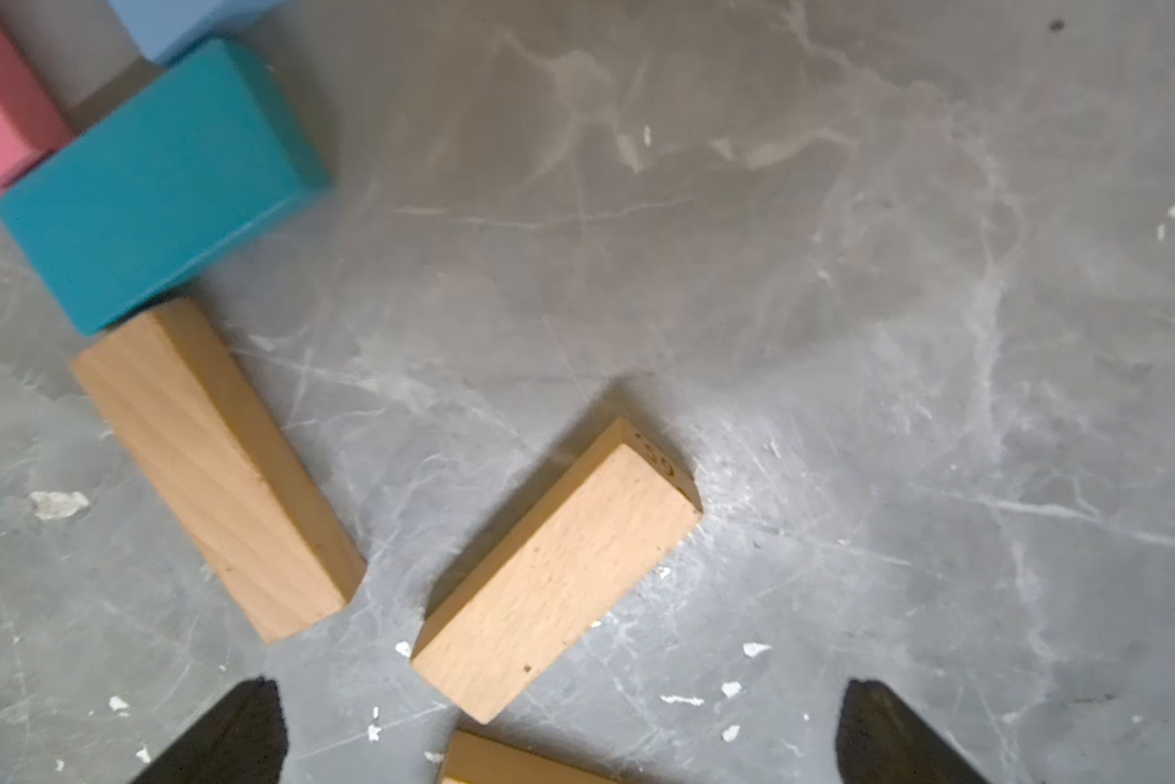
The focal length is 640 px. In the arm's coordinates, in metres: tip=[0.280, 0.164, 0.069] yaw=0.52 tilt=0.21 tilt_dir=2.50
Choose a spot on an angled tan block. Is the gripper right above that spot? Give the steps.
Angled tan block: pixel (555, 575)
Going straight down, the gripper lands at: (567, 533)
Gap right in the picture: about -0.002 m
Gap up in the picture: about -0.010 m
Picture right, in the arm's axes = (cos(yaw), sin(yaw)) = (cos(0.52), sin(0.52)) = (0.868, 0.497)
Picture up, in the arm's axes = (-sin(yaw), cos(yaw)) = (-0.497, 0.868)
Move = gap right * picture right + gap up * picture up = -0.002 * (0.868, 0.497) + (-0.010) * (-0.497, 0.868) = (0.003, -0.010) m
Target = tip + move = (0.280, 0.164) + (0.003, -0.010) = (0.283, 0.154) m
Length of the move = sqrt(0.003^2 + (-0.010)^2) = 0.010 m
Lined up (within 0.02 m)? 0.010 < 0.02, so yes
